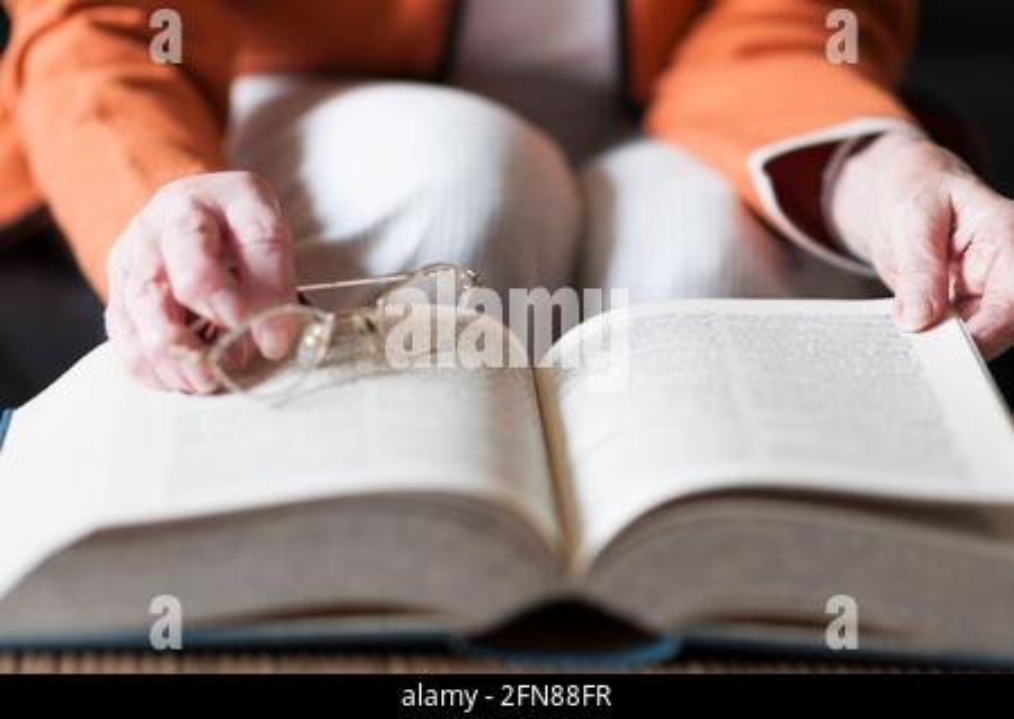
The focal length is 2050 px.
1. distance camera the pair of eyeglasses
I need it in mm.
approximately 877 mm
